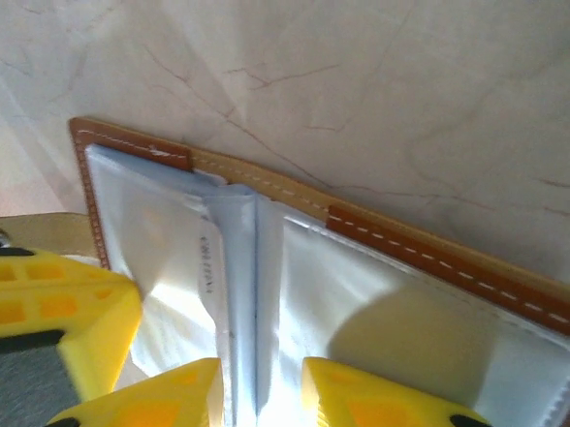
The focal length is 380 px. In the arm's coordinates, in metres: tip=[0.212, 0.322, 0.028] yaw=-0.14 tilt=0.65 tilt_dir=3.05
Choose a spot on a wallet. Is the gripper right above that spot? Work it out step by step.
Wallet: pixel (261, 271)
Spot straight below the gripper: (276, 360)
Offset right in the picture ≈ -0.005 m
Offset up in the picture ≈ 0.024 m
Picture right, in the arm's axes = (cos(yaw), sin(yaw)) = (cos(-0.14), sin(-0.14)) = (0.990, -0.140)
Picture up, in the arm's axes = (-sin(yaw), cos(yaw)) = (0.140, 0.990)
Move = offset right × picture right + offset up × picture up = -0.005 × (0.990, -0.140) + 0.024 × (0.140, 0.990) = (-0.002, 0.024) m
Target = tip + move = (0.212, 0.322) + (-0.002, 0.024) = (0.210, 0.346) m
Length of the move = √((-0.002)² + 0.024²) = 0.024 m
Lined up (within 0.02 m)? 0.024 ≥ 0.02, so no
